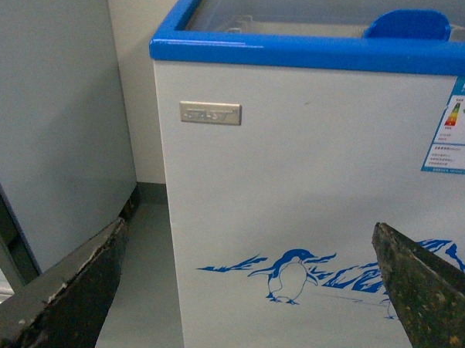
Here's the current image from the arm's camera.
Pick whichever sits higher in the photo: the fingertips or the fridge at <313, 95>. the fridge at <313, 95>
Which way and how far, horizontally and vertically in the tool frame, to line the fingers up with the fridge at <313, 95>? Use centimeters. right 8.9 and down 2.8
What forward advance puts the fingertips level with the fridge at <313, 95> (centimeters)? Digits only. 24.3
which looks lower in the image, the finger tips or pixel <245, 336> pixel <245, 336>
